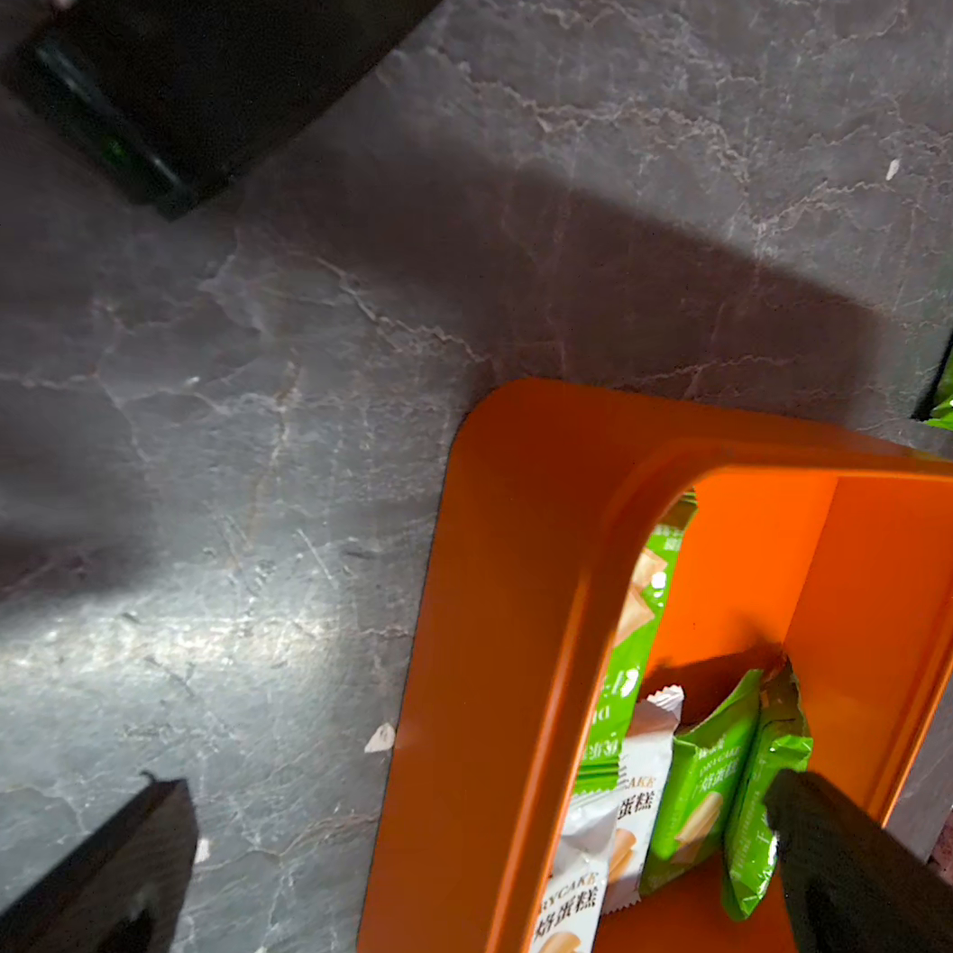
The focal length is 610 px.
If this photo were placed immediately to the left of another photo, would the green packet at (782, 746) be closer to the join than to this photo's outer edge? yes
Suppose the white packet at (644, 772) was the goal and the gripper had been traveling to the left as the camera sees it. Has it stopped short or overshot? overshot
